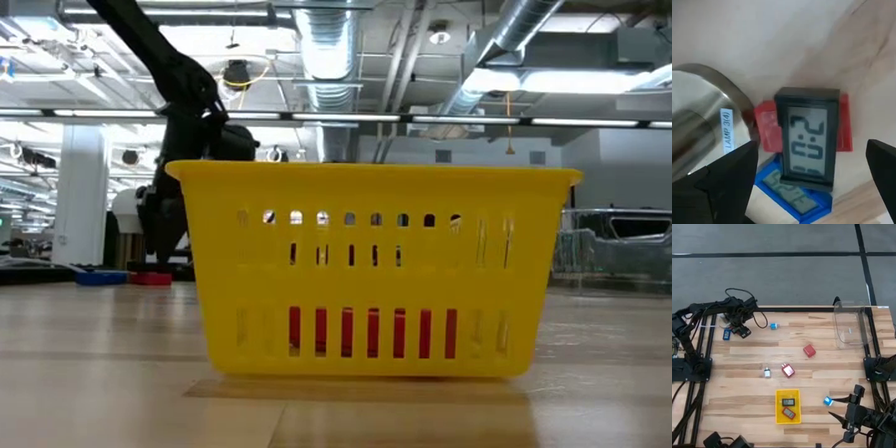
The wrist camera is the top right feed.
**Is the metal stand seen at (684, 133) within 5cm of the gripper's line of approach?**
No

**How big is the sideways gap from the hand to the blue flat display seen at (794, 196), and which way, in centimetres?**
It's 1.2cm to the left.

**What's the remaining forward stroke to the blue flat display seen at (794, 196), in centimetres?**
It's 3.6cm.

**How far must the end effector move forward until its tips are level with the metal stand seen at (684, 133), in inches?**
Around 0.9in forward.

